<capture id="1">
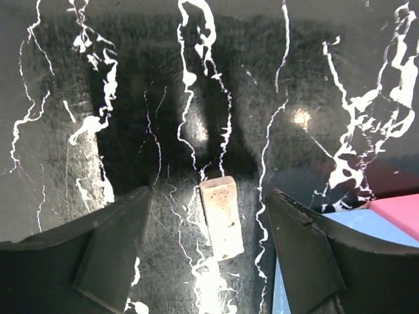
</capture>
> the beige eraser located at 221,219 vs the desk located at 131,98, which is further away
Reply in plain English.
The beige eraser, it's more distant.
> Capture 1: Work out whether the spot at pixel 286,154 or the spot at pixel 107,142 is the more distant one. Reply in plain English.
Looks like the spot at pixel 286,154.
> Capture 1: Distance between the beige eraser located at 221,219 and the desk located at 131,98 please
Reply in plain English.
Roughly 0.087 meters.
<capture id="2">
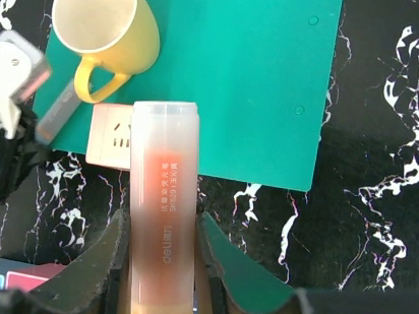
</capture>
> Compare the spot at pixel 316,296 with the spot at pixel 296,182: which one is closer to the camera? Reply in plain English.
It's the spot at pixel 316,296.
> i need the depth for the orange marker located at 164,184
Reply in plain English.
Somewhere near 0.135 meters.
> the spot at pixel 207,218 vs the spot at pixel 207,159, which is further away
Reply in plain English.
My answer is the spot at pixel 207,159.
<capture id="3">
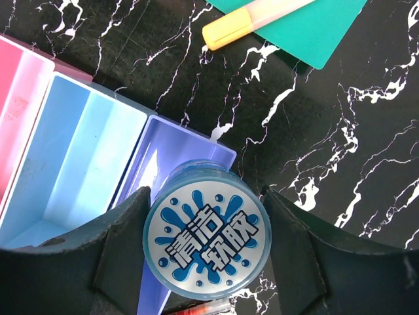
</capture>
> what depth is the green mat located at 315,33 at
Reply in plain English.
It's about 0.244 meters away.
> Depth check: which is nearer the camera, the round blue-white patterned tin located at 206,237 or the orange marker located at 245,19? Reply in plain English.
That's the round blue-white patterned tin.
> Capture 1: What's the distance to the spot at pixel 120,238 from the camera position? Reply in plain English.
Approximately 0.104 meters.
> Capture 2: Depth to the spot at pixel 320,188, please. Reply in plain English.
Approximately 0.391 meters.
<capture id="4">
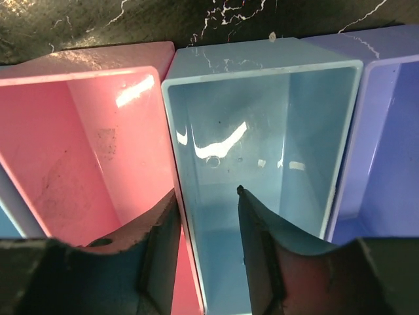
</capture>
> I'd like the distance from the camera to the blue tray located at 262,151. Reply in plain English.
0.191 meters from the camera.
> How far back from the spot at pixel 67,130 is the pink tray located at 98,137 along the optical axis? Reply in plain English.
About 0.025 meters.
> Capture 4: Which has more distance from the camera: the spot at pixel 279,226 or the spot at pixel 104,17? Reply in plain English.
Farther: the spot at pixel 104,17
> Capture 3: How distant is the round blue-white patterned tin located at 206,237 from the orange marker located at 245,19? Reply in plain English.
It's about 0.202 meters.
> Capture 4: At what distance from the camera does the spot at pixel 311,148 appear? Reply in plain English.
It's about 0.142 meters away.
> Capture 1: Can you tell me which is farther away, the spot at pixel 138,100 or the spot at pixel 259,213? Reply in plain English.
The spot at pixel 259,213 is the farther one.
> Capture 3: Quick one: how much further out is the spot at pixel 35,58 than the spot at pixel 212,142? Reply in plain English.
Looks like 0.037 meters.
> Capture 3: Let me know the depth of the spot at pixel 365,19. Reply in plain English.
Around 0.259 meters.
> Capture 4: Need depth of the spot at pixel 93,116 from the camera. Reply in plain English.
It's roughly 0.169 meters from the lens.
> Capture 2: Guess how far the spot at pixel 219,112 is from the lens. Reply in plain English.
0.408 meters, roughly.
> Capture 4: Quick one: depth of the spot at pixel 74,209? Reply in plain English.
Depth: 0.154 meters.
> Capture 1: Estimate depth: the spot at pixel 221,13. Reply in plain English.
0.129 meters from the camera.
